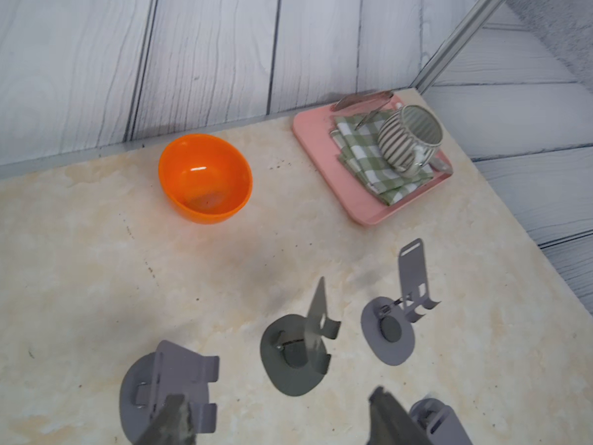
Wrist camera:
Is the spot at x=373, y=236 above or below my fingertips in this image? above
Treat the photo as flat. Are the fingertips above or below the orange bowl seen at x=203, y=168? below
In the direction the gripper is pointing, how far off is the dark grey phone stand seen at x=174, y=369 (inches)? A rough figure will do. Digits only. 5
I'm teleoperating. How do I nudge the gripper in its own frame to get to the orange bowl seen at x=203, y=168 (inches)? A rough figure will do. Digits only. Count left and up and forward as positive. [3, -2, 13]
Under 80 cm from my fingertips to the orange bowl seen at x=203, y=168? yes
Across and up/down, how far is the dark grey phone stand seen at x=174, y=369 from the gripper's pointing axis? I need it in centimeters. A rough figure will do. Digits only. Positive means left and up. [8, -13]
